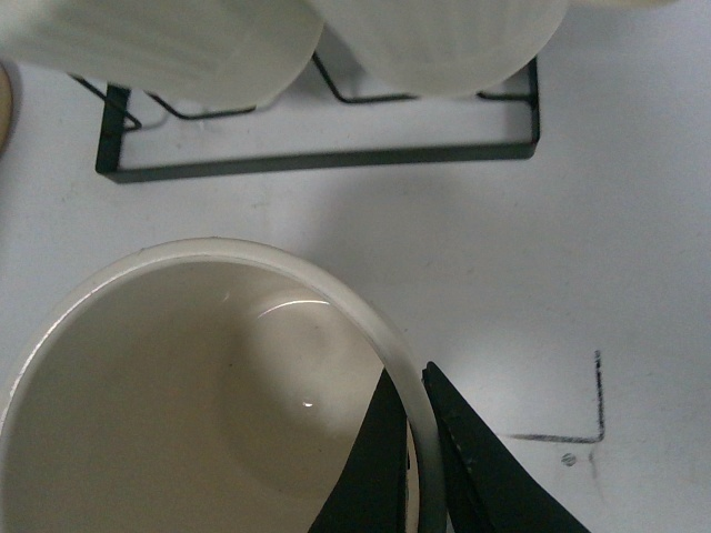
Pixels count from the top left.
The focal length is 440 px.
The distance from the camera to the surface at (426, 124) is 21cm.
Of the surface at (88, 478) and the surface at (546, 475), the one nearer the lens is the surface at (88, 478).
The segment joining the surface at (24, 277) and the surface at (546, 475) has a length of 28cm.
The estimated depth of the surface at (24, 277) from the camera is 25cm.
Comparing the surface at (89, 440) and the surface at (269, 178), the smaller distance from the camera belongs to the surface at (89, 440).
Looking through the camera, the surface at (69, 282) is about 24cm away.
